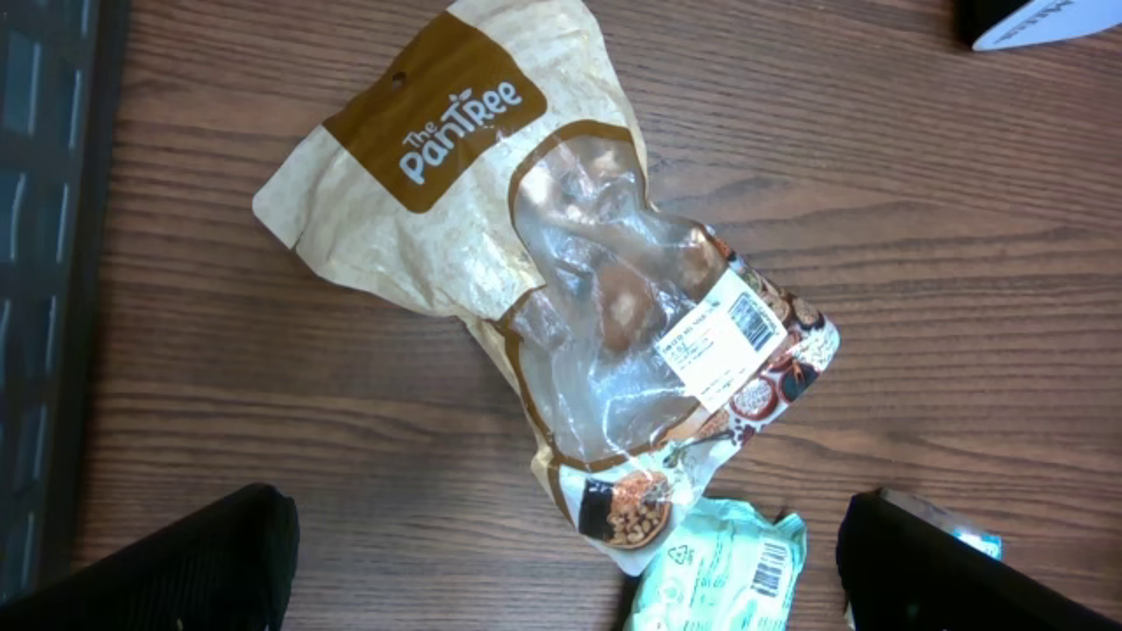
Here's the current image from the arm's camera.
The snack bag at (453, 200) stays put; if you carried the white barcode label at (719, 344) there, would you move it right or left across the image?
left

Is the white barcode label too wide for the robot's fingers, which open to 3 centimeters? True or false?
True

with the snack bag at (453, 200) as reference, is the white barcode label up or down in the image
down

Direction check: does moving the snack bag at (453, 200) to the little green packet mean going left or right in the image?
right

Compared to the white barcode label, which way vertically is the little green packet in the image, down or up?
down

